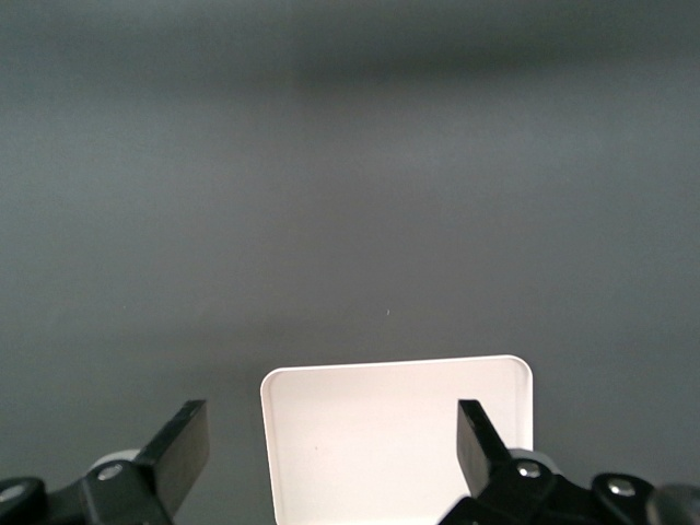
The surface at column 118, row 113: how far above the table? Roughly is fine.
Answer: approx. 0 cm
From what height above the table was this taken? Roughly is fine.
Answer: approx. 57 cm
